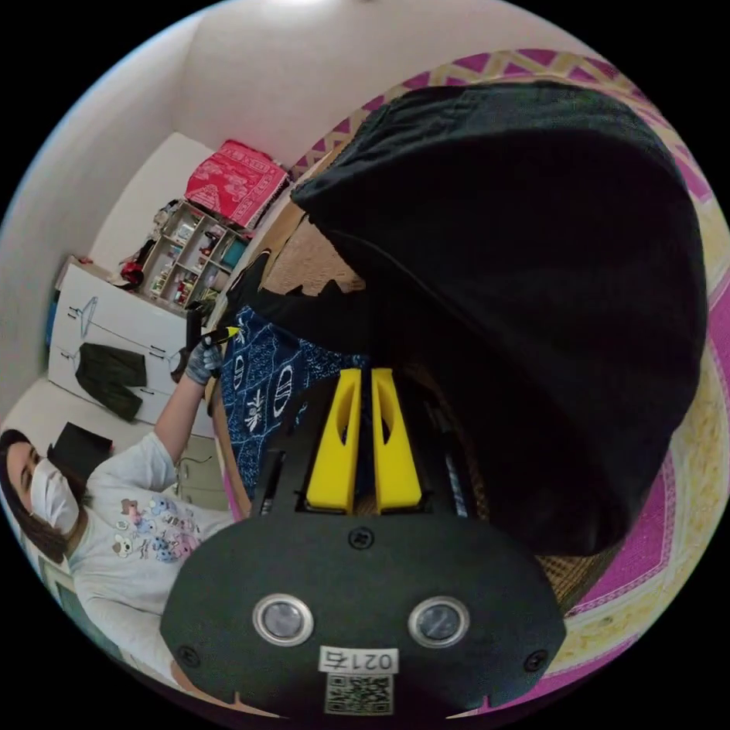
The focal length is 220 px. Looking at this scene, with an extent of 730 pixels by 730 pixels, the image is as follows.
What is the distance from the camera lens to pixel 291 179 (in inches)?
80.29

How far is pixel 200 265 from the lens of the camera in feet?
6.951

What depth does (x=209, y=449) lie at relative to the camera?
1929 millimetres

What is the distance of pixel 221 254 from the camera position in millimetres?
2239

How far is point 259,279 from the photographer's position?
0.781 m

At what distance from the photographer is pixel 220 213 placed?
1.834 metres

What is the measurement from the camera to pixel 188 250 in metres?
1.992

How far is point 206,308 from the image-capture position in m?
2.008
